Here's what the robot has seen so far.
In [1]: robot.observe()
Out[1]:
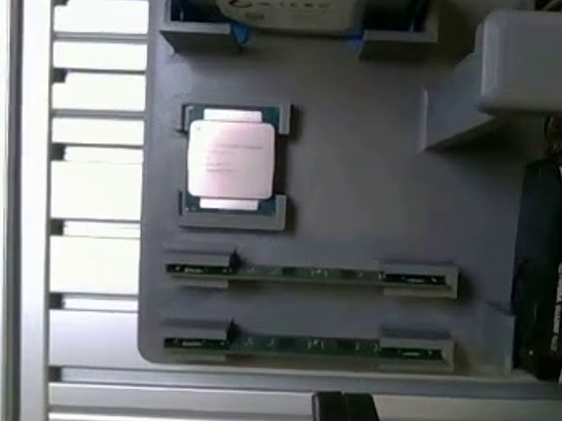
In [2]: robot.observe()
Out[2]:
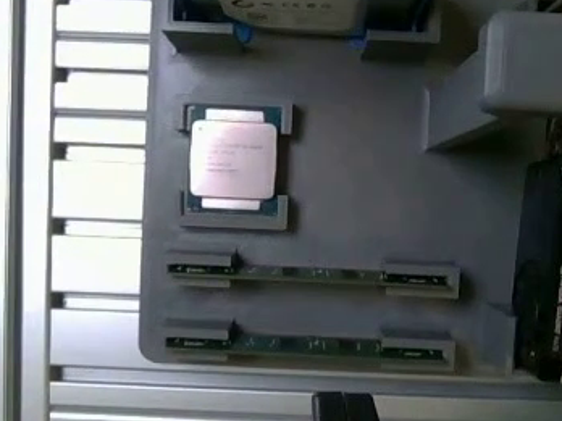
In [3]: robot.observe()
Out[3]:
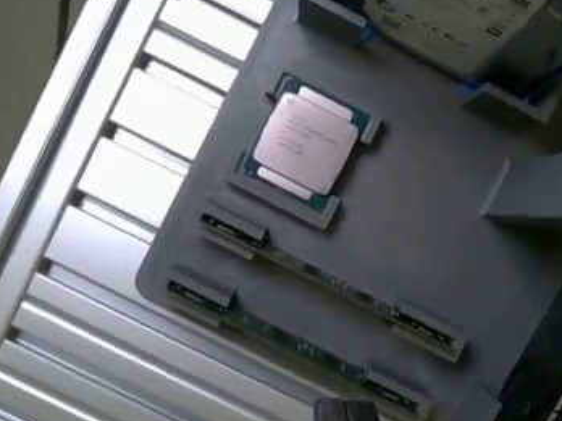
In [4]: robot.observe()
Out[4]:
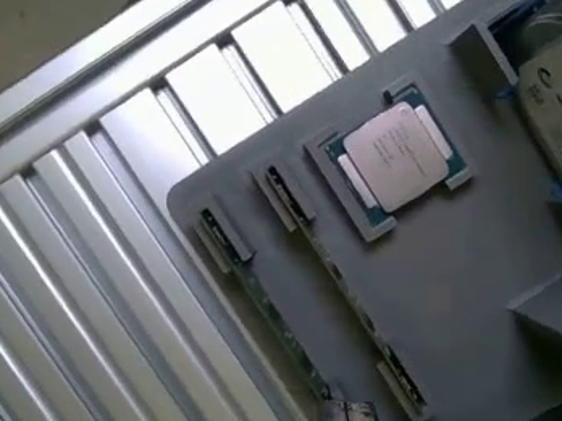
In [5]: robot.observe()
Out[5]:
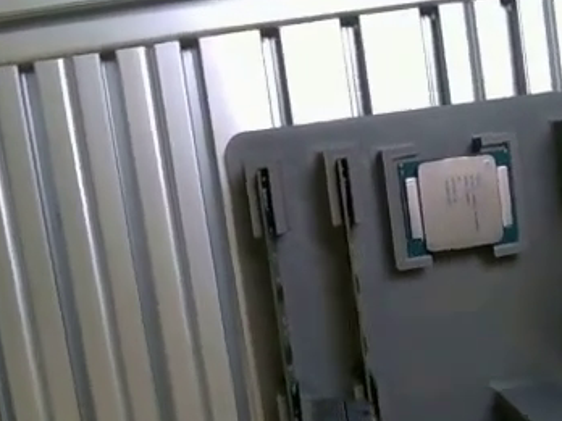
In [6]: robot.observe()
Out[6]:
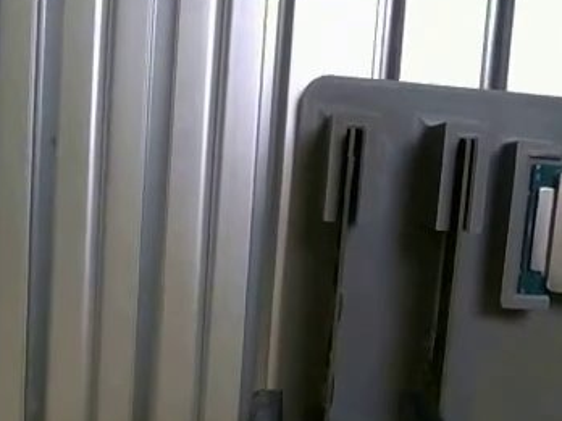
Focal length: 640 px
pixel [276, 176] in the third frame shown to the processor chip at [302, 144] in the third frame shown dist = 2 centimetres
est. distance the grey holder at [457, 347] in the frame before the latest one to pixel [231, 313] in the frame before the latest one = 12 centimetres
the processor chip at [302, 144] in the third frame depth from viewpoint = 31 centimetres
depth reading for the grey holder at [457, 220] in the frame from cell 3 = 32 centimetres
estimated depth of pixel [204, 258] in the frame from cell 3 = 33 centimetres
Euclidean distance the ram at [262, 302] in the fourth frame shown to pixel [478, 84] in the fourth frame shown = 15 centimetres
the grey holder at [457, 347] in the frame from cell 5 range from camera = 31 centimetres
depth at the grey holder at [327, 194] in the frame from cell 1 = 33 centimetres
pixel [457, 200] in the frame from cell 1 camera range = 32 centimetres
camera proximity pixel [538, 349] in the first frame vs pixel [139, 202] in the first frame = Pixel [538, 349] in the first frame
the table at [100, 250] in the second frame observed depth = 34 centimetres
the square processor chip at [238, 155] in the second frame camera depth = 31 centimetres
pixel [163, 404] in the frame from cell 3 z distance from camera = 34 centimetres
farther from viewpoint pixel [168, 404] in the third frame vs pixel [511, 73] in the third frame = Pixel [168, 404] in the third frame
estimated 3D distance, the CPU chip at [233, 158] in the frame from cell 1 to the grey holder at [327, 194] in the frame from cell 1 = 5 centimetres
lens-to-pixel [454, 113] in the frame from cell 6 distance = 23 centimetres
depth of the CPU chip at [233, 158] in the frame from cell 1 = 31 centimetres
